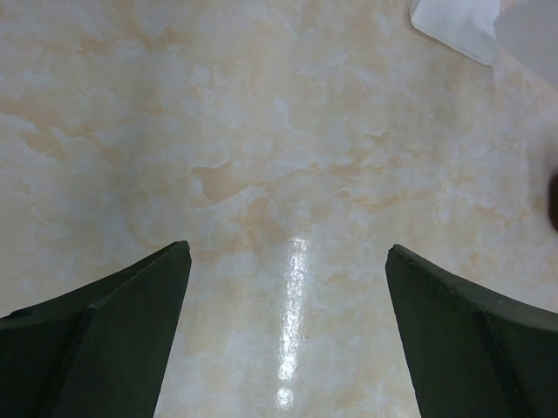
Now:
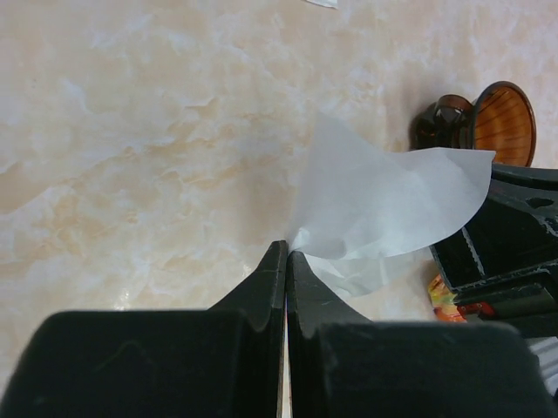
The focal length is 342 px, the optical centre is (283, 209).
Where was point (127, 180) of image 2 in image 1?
[309, 192]
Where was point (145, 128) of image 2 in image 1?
[330, 148]
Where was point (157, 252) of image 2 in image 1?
[323, 265]
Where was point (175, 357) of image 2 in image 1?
on the gripper
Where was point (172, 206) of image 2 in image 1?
[341, 223]
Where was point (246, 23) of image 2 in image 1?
[418, 70]
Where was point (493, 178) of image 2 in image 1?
moved
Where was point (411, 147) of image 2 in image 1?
[549, 204]
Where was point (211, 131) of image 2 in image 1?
[381, 160]
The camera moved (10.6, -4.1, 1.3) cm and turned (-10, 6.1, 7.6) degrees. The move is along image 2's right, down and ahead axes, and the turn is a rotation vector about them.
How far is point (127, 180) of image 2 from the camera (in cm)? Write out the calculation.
In image 1: (309, 192)
Lens distortion: small
Without the rotation = (309, 192) rotated by (10, -6.1, -7.6) degrees = (266, 130)
Shift in x = 266 - 127 = 139 px
Pixels from centre = 266 - 283 = -17 px
Depth = (focal length · move right - pixels from centre · move ahead) / shift = (342 · 10.6 - (-17) · 1.3) / 139 = (3625.2 - (-22.1)) / 139 = 3647.3 / 139 = 26.2 cm
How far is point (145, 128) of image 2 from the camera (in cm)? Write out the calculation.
In image 1: (330, 148)
Lens distortion: small
Without the rotation = (330, 148) rotated by (10, -6.1, -7.6) degrees = (282, 81)
Shift in x = 282 - 145 = 137 px
Pixels from centre = 282 - 283 = -1 px
Depth = (focal length · move right - pixels from centre · move ahead) / shift = (342 · 10.6 - (-1) · 1.3) / 137 = (3625.2 - (-1.3)) / 137 = 3626.5 / 137 = 26.5 cm
